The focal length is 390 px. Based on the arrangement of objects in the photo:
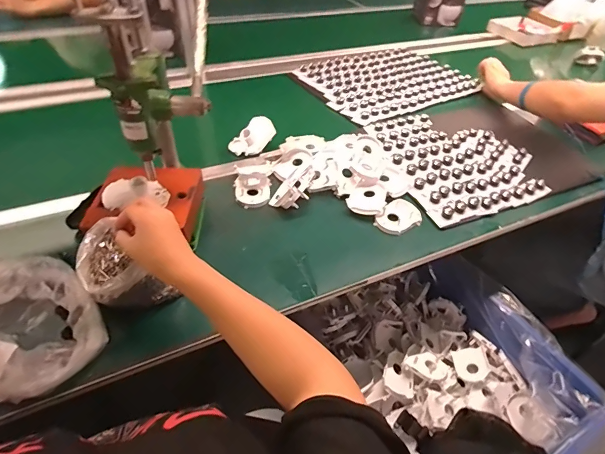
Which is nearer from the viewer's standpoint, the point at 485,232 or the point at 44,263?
the point at 44,263

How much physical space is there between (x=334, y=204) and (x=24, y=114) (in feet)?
2.552

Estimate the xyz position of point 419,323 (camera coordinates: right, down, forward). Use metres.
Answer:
(0.250, 0.205, 0.811)

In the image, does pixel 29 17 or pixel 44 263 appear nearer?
pixel 44 263

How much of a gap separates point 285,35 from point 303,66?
500 mm

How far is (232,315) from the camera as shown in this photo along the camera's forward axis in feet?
1.389

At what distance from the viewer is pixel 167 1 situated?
112.8cm

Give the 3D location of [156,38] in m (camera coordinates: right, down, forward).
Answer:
(-0.424, -0.553, 1.152)

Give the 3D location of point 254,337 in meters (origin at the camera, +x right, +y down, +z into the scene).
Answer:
(-0.050, 0.116, 0.409)

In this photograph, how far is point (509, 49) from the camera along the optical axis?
146.3cm

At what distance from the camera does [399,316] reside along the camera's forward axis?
816 millimetres

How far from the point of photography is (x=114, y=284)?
19.10 inches

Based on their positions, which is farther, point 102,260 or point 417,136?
point 417,136

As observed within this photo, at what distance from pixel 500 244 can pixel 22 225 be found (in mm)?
1093

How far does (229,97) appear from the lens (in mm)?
1117

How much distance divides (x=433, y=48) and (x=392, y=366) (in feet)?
3.892

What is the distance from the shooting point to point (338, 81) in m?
1.123

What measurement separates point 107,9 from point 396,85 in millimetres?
845

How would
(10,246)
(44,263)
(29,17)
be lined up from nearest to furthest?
(44,263)
(10,246)
(29,17)

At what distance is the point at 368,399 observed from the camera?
71.7 centimetres

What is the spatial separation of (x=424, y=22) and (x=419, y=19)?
2.1 centimetres

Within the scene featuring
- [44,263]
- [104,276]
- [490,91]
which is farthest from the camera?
[490,91]

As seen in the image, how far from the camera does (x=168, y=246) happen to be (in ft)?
1.452
